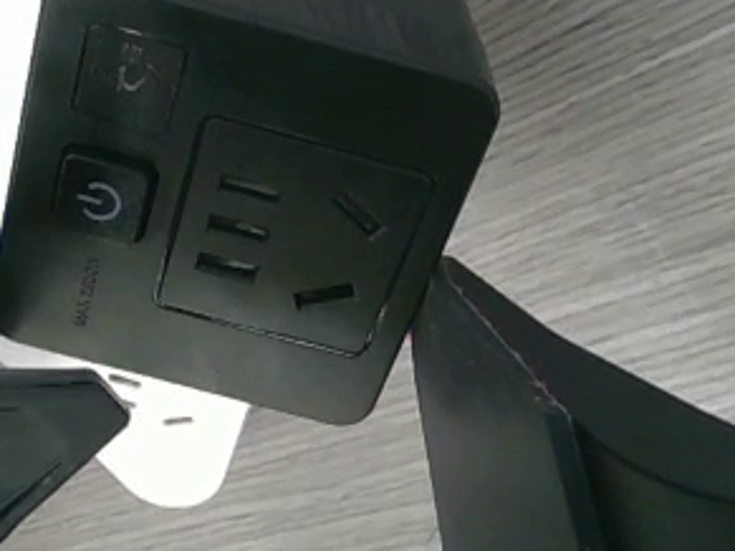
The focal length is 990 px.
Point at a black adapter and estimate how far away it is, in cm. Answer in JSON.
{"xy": [258, 125], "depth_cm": 12.2}
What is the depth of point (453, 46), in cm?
12.5
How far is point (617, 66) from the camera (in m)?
0.187
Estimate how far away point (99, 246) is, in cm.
13.2
